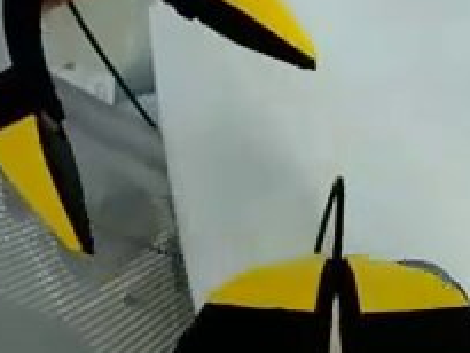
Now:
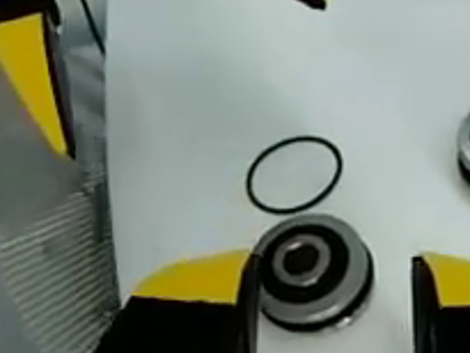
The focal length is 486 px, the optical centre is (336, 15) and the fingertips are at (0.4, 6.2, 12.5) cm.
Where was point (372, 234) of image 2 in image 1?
[459, 270]
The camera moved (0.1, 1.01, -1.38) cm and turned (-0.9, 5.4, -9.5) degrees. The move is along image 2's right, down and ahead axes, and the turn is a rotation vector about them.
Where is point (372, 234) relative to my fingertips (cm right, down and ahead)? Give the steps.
In image 1: (459, 270)
Lens distortion: too large to triangulate
Estimated depth ≈ 16.7 cm
Right of the camera ≈ 1.3 cm
Down from the camera ≈ 8.2 cm
From the fingertips = (right, down, depth) − fingertips = (1.3, 8.2, 16.7) − (0.4, 6.2, 12.5) = (0.9, 2.0, 4.2) cm
Is that point where the fingertips would close? no
